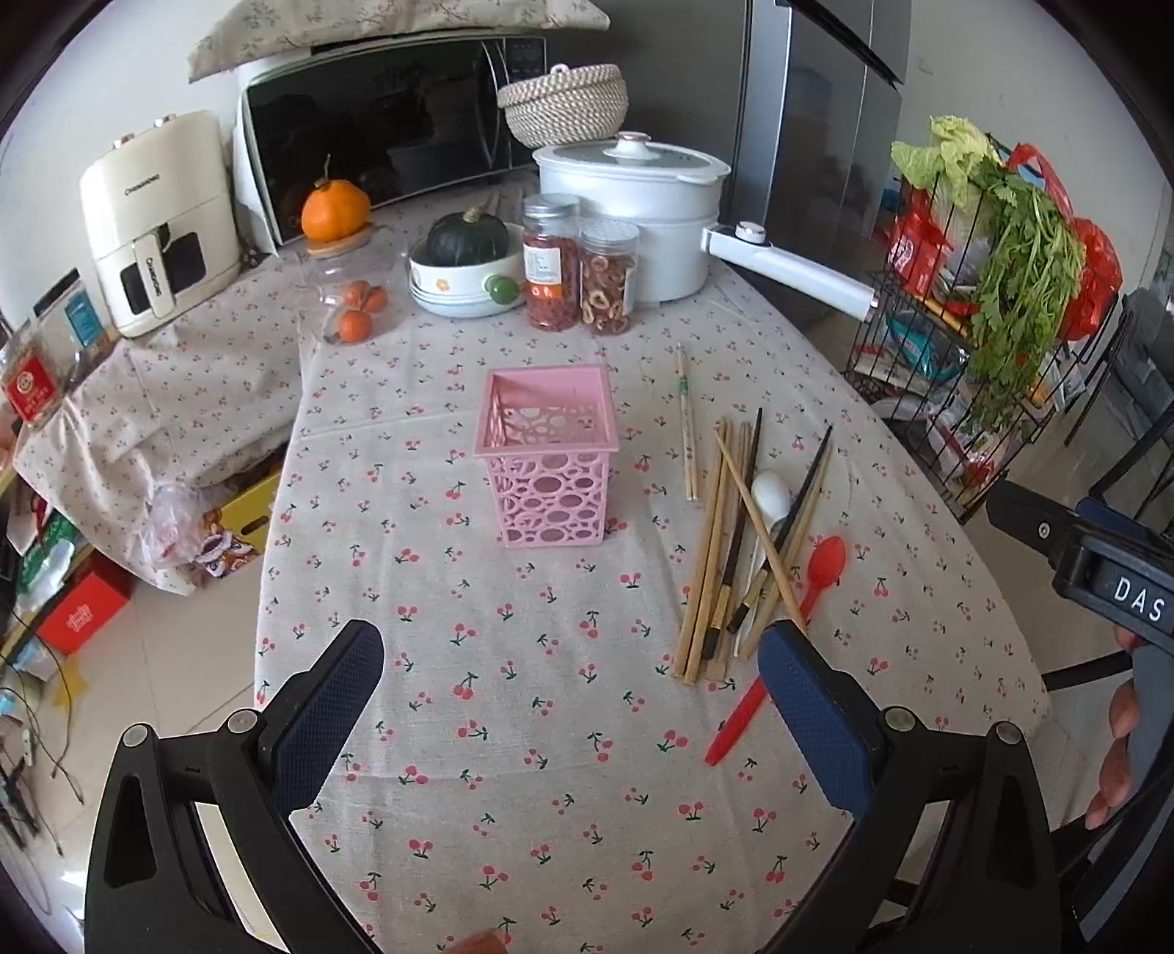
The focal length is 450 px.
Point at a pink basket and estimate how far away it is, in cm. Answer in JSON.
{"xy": [564, 485], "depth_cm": 26.3}
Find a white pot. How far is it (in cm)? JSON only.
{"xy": [658, 187], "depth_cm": 37.8}
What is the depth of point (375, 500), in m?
0.339
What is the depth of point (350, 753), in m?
0.217
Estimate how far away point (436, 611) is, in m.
0.283
